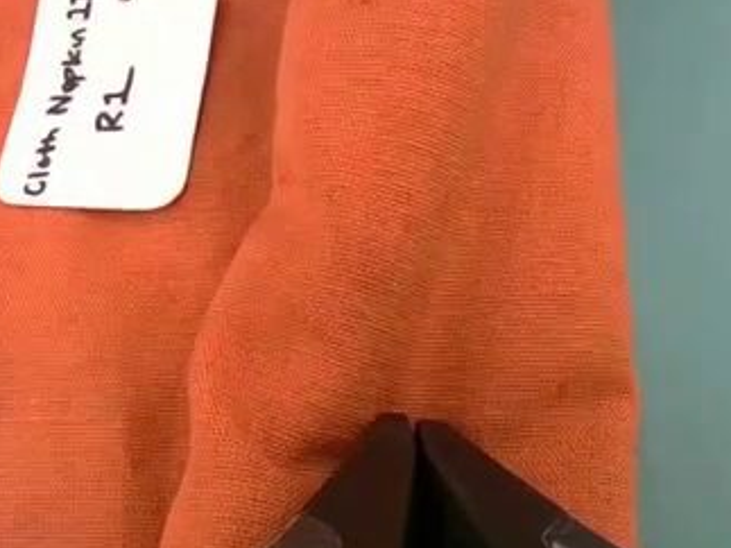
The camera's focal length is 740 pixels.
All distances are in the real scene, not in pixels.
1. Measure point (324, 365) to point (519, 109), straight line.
2 inches
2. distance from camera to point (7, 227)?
5 inches
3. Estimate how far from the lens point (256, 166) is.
5 inches
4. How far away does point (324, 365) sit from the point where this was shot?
4 inches
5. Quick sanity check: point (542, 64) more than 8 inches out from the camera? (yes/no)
no
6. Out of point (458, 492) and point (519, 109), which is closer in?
point (458, 492)
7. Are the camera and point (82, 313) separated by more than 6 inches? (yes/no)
no
